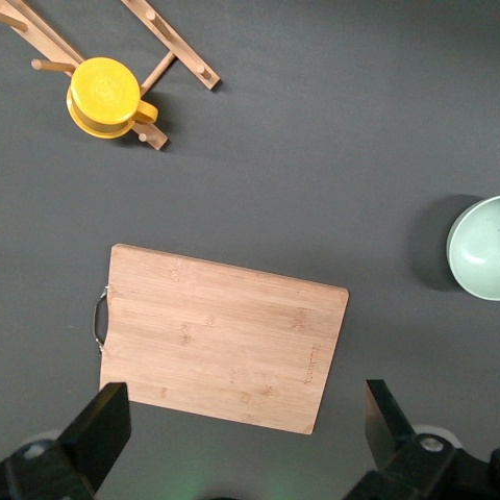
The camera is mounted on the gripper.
I need the width of the wooden cutting board.
That'd be about 32.4 centimetres.
Work out how far the wooden cutting board is from the camera's viewpoint.
The depth is 57.7 centimetres.
